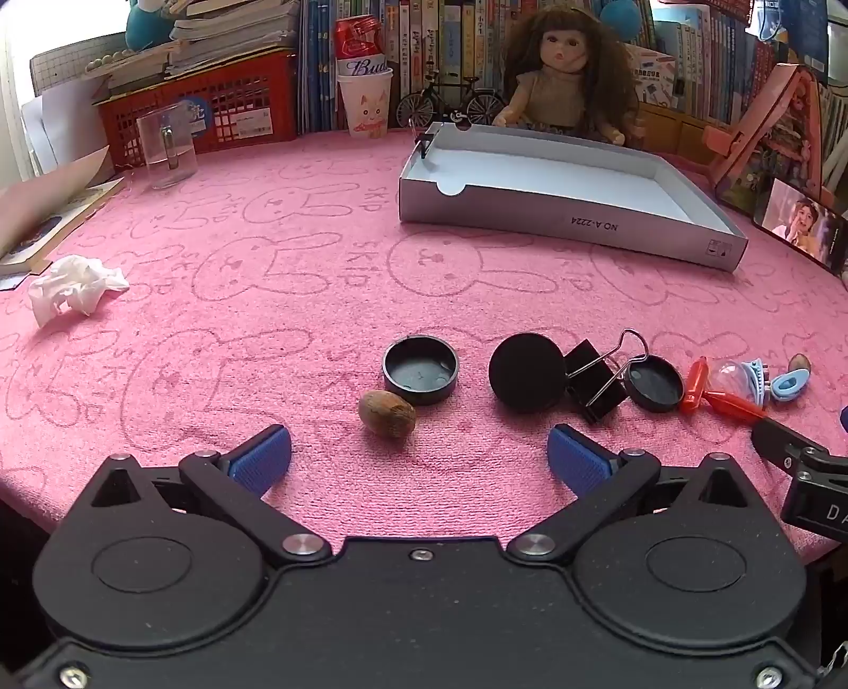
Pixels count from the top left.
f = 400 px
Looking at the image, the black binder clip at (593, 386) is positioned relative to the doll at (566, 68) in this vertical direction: down.
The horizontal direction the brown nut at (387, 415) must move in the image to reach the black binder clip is right.
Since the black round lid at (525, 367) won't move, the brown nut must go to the right in the image to meet it.
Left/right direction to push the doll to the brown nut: left.
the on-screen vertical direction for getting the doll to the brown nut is down
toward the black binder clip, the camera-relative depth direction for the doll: closer
